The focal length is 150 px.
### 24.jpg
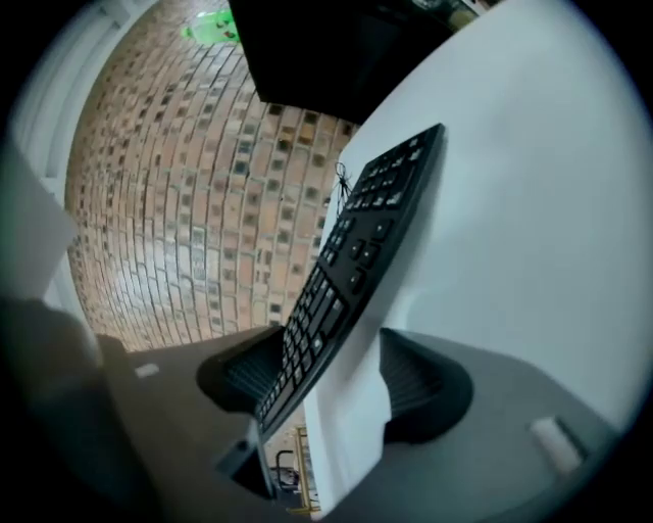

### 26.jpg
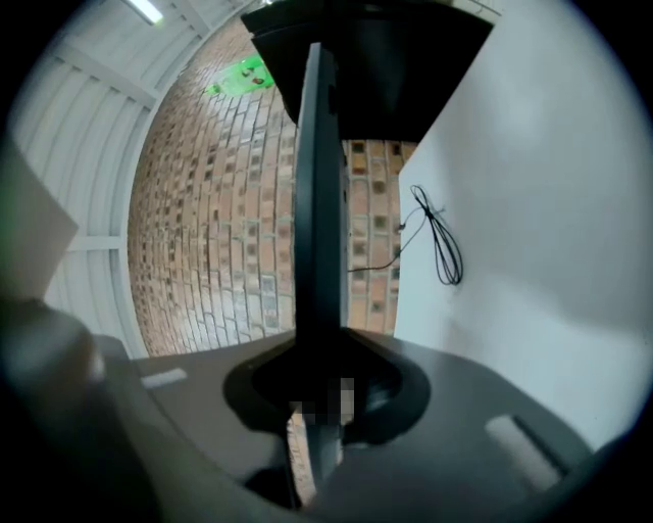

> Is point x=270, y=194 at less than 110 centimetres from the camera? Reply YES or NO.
YES
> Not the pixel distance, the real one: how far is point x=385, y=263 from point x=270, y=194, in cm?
42.9
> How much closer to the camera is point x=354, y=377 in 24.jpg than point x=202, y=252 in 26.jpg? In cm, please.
35.9
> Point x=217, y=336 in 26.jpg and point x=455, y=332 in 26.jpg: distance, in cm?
79.6
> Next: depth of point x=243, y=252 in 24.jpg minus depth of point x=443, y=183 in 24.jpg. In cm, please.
38.8
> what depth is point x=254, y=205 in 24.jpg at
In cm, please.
44.8
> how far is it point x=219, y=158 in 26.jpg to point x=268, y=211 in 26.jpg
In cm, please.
35.7
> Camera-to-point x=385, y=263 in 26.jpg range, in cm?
44.7
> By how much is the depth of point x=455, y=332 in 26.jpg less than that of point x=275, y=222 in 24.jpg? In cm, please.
29.8
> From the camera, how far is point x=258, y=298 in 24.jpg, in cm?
53.0
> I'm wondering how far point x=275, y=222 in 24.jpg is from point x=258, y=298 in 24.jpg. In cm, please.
28.7
